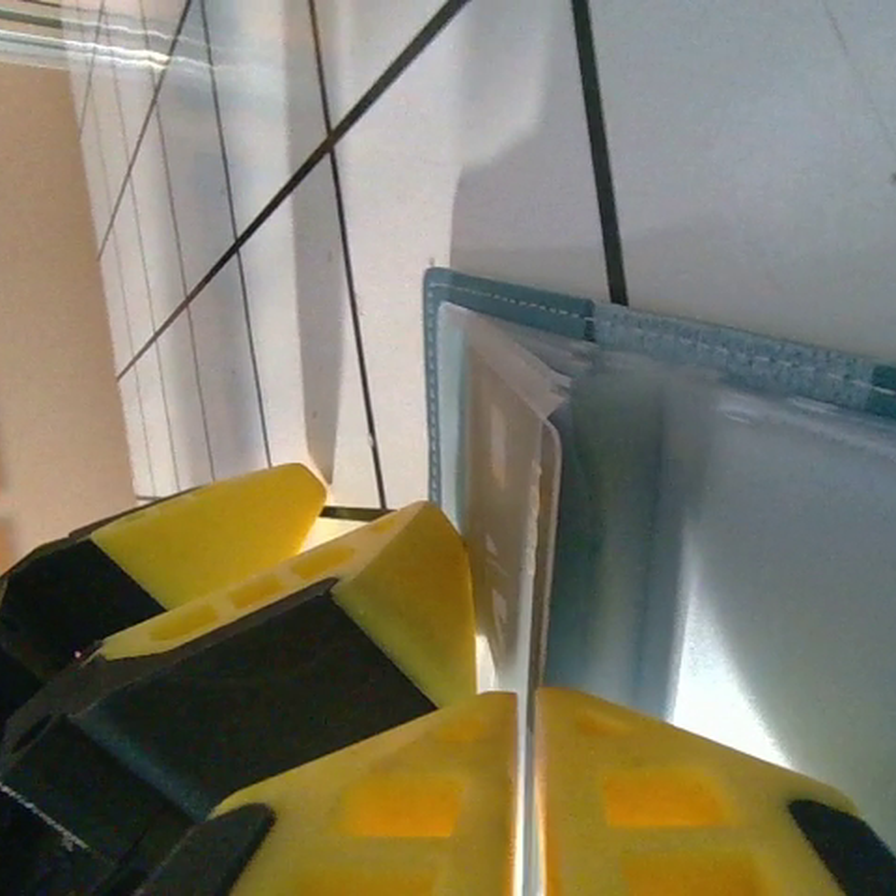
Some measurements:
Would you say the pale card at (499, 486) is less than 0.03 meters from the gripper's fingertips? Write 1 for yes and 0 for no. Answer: 0
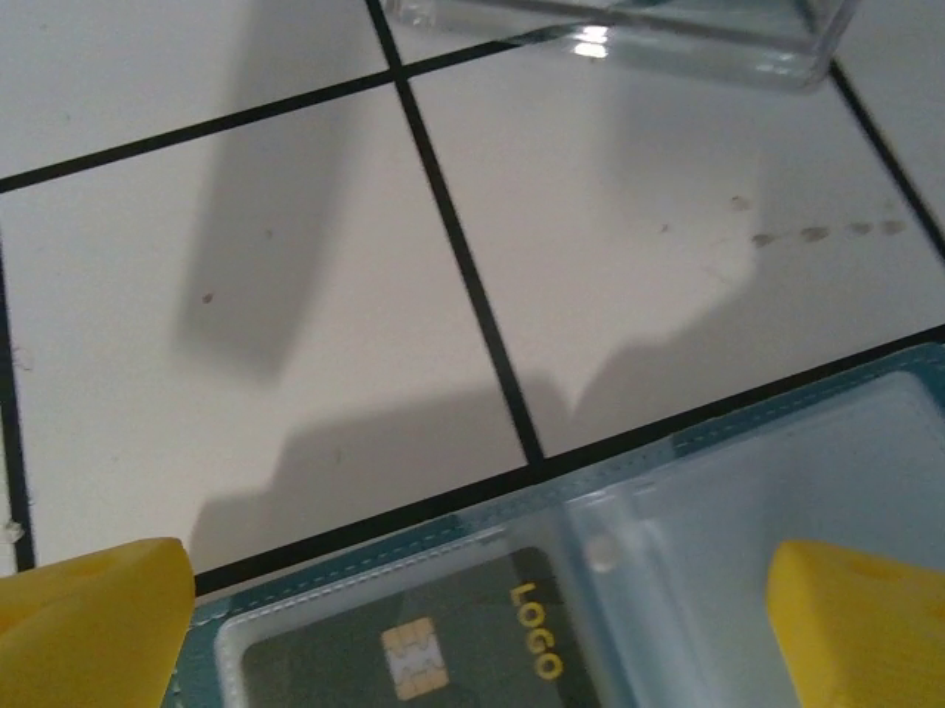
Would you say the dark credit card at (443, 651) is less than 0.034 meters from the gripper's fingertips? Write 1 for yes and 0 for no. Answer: 1
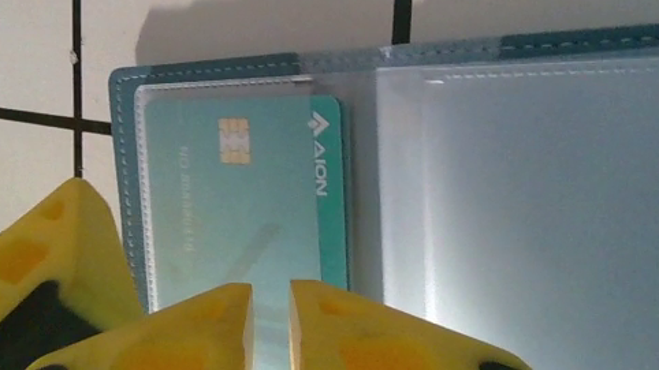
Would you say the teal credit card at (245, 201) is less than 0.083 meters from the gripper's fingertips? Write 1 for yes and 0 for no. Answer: 1
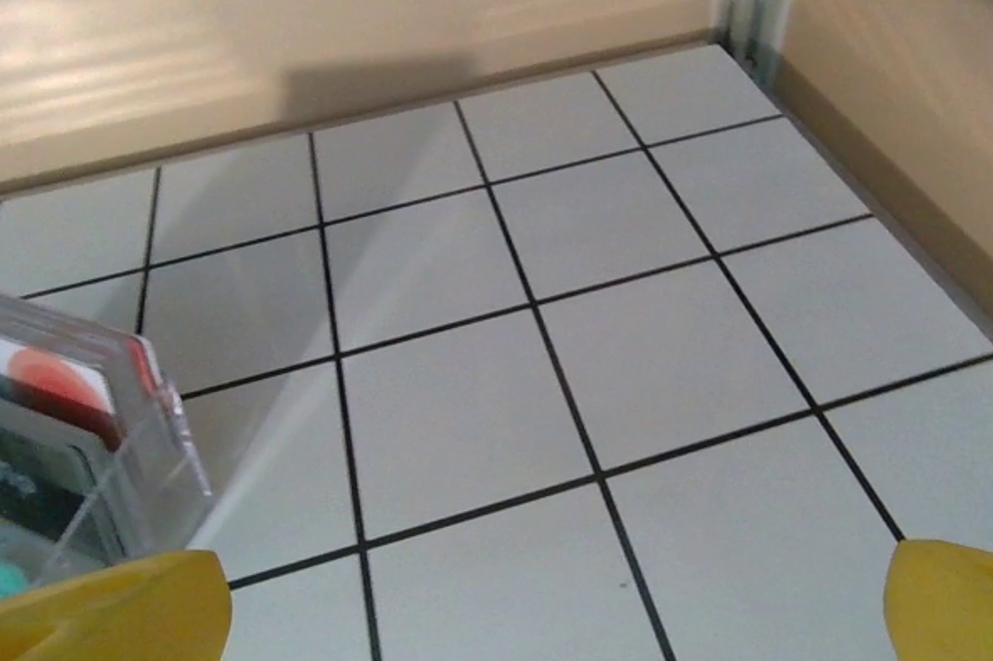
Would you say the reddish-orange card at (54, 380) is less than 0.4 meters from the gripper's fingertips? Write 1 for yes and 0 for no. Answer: 1
